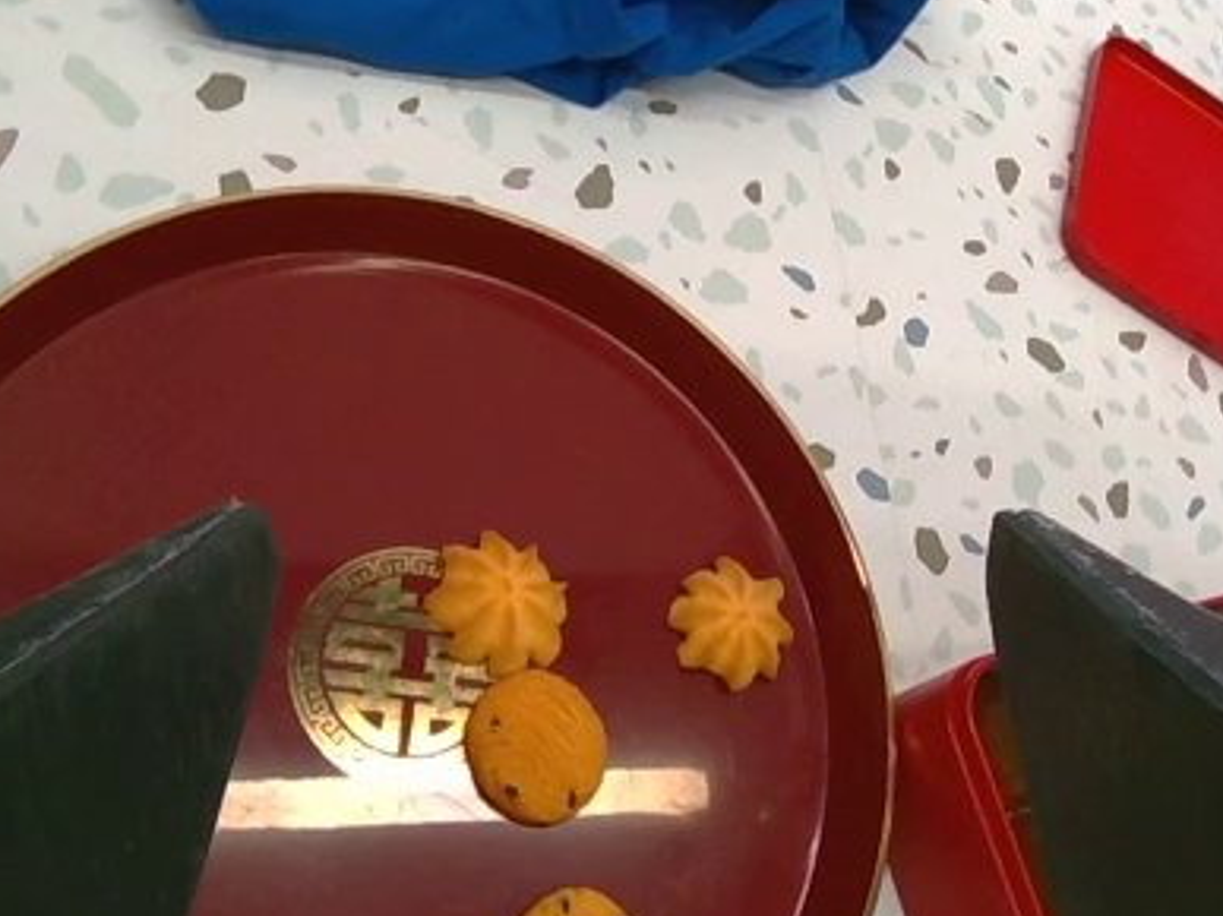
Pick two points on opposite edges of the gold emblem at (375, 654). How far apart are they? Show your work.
Real span ≈ 5.8 cm
Opposite edges: (341, 568), (416, 756)
Span in pixels = √((416 − 341)² + (756 − 568)²) = 202 px
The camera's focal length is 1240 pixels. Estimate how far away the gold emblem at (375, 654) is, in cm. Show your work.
Distance = focal length × real span / span in pixels = 1240 × 5.8 / 202 = 35.6 cm
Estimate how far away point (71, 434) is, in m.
0.345
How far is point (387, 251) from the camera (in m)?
0.415
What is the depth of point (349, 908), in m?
0.319
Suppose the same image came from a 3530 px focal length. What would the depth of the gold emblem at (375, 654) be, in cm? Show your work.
Distance = focal length × real span / span in pixels = 3530 × 5.8 / 202 = 101.4 cm
